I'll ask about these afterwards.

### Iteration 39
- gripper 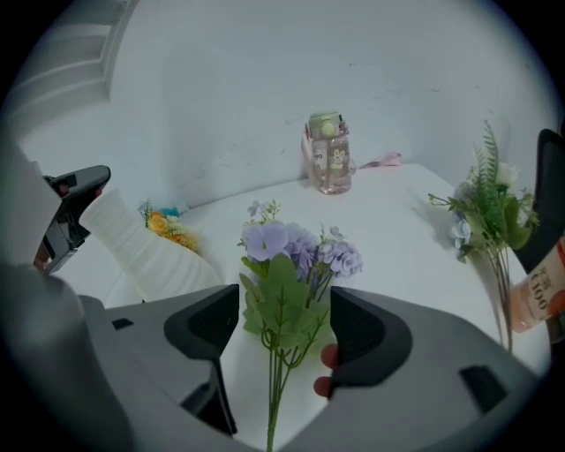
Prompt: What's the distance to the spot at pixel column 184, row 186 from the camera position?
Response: About 52.3cm.

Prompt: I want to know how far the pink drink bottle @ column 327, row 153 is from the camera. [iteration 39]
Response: 24.2cm.

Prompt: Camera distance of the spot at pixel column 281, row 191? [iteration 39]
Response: Approximately 40.0cm.


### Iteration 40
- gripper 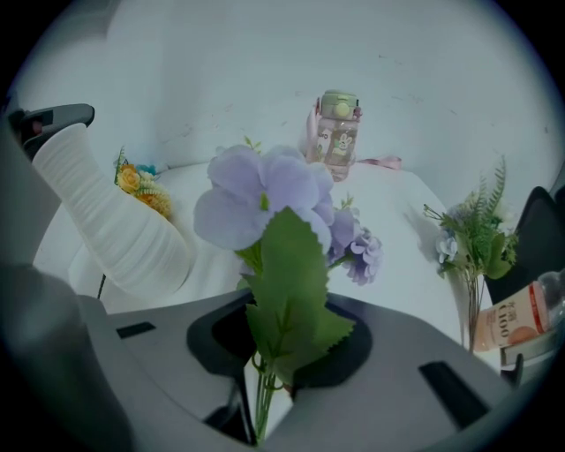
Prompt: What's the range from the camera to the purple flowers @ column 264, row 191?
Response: It's roughly 8.0cm from the lens.

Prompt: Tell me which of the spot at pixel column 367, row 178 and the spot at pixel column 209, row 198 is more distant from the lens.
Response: the spot at pixel column 367, row 178

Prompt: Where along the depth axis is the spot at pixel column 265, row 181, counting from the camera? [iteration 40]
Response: Approximately 8.0cm.


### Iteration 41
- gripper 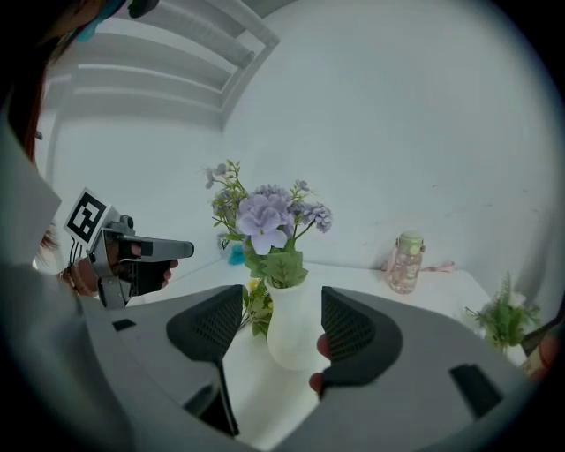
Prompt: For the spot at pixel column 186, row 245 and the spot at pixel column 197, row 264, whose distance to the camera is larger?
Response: The spot at pixel column 197, row 264, it's more distant.

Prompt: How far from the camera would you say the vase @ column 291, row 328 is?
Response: 17.3cm.

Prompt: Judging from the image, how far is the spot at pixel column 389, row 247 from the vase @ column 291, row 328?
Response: The distance is about 45.8cm.

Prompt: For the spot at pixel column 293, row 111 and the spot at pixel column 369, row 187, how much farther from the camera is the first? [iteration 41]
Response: Approximately 6.8cm.

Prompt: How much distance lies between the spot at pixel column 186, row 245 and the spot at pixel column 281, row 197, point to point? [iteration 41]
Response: roughly 15.7cm

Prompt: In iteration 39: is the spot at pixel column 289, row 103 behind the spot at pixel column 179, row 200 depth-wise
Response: no

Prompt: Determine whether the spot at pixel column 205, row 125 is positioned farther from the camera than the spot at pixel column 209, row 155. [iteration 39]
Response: no

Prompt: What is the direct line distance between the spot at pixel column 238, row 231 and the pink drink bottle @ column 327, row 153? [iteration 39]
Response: That's roughly 26.4cm.

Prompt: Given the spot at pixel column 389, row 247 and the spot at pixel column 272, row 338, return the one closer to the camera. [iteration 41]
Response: The spot at pixel column 272, row 338 is nearer.

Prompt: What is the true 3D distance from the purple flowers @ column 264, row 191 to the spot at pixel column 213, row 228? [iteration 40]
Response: Approximately 3.7cm.

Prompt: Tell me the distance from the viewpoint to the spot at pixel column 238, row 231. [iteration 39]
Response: The depth is 31.6cm.

